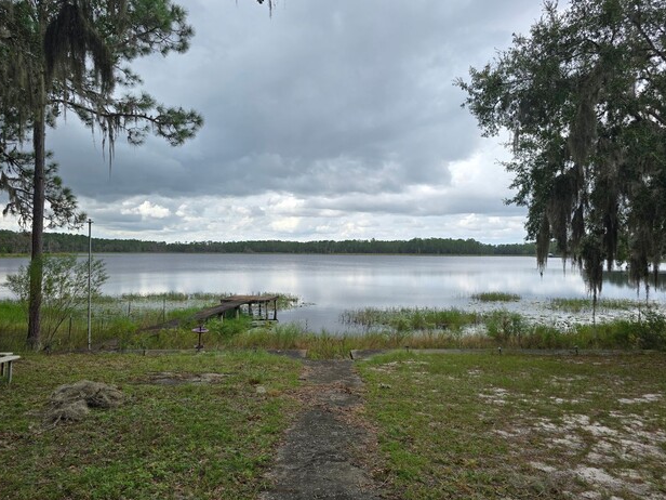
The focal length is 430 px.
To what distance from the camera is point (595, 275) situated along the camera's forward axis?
1111cm

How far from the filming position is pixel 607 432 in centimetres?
484

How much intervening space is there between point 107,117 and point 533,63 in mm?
8885

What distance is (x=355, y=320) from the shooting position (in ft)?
65.2

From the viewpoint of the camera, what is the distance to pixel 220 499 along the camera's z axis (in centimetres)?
317

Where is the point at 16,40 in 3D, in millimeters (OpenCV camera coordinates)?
(-4012, -2654, 5462)

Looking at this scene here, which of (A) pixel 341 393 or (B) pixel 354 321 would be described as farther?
(B) pixel 354 321

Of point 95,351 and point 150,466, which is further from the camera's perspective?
point 95,351

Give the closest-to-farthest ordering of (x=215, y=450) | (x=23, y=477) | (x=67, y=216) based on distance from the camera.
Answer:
(x=23, y=477), (x=215, y=450), (x=67, y=216)

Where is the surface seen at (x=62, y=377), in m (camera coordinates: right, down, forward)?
(-4.21, 1.98, 6.74)

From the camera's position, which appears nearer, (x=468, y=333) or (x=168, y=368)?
(x=168, y=368)

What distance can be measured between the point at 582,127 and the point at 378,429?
24.9 feet

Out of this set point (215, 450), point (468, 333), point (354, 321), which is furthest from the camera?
point (354, 321)

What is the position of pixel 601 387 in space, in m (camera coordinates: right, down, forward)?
(4.32, 2.22, 6.92)

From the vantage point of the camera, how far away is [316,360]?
9395mm

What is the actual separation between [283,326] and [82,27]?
13.2 meters

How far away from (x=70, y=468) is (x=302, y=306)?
21993 mm

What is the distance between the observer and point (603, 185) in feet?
31.3

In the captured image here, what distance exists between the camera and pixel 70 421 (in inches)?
182

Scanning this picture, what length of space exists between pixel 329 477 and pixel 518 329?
10066mm

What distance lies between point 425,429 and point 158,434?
9.14 ft

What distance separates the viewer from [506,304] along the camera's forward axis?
25863 millimetres

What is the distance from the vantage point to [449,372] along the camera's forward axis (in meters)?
8.01
